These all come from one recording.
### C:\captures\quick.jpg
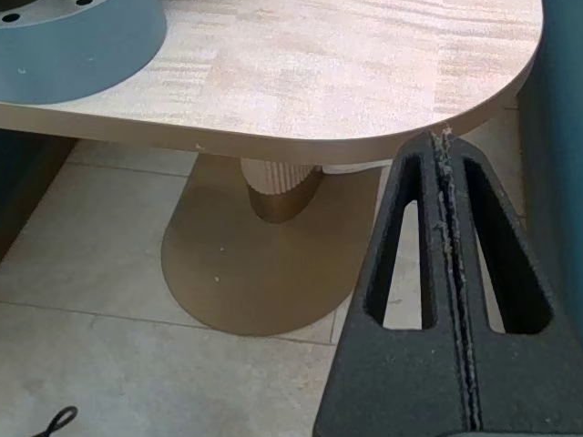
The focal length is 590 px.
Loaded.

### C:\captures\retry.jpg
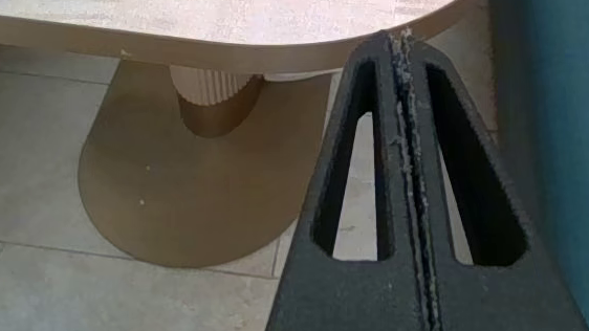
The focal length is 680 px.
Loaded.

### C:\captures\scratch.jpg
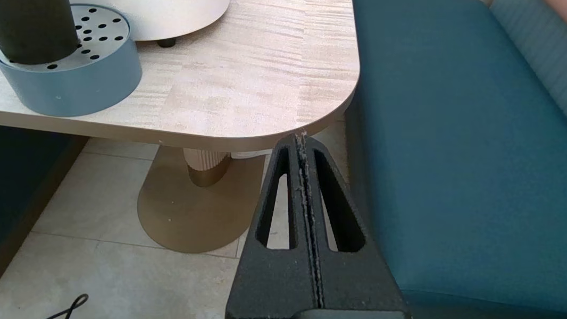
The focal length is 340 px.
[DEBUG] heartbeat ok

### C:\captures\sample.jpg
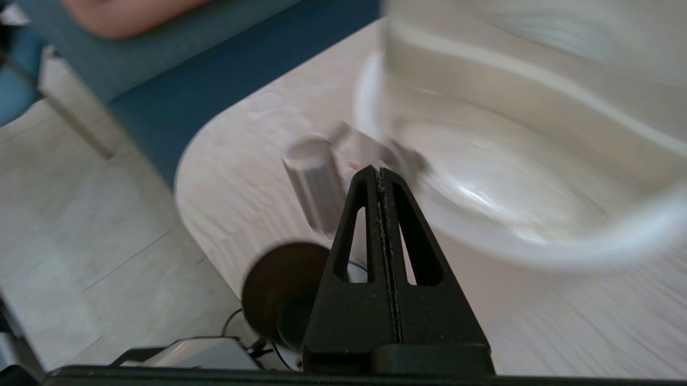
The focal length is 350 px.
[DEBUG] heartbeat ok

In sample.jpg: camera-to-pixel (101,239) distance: 48 inches.
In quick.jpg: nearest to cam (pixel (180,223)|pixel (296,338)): Pixel (296,338).
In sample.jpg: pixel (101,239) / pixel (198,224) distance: 41 inches.
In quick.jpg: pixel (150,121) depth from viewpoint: 12 inches.
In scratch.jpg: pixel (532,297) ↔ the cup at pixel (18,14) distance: 27 inches.
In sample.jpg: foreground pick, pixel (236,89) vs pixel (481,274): Pixel (481,274).
